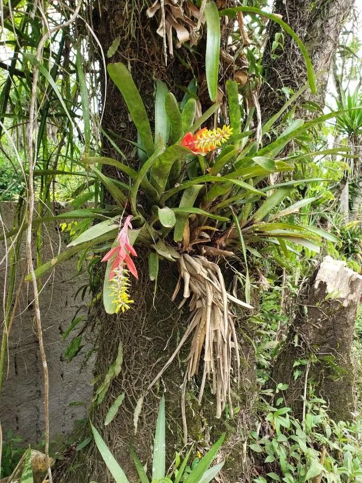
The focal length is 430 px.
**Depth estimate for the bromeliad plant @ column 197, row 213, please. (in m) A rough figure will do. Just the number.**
1.3

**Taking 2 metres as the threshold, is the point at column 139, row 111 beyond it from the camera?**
No

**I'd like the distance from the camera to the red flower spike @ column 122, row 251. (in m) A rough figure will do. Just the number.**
1.0

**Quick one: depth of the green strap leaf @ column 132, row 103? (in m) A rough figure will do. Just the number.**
1.1

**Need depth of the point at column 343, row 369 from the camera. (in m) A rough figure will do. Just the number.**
1.7

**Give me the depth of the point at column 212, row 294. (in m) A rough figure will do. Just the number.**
1.2

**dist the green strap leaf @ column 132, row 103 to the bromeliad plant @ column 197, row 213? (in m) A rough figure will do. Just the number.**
0.4

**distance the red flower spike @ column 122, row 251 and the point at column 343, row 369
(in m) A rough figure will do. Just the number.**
1.1

